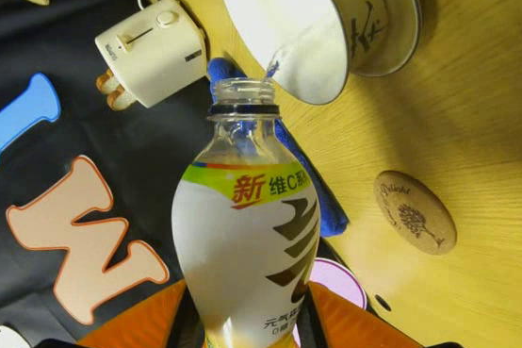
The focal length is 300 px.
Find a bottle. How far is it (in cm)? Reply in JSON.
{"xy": [246, 205], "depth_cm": 9.4}
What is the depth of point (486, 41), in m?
0.088
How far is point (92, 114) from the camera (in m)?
0.622
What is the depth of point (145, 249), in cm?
59.1
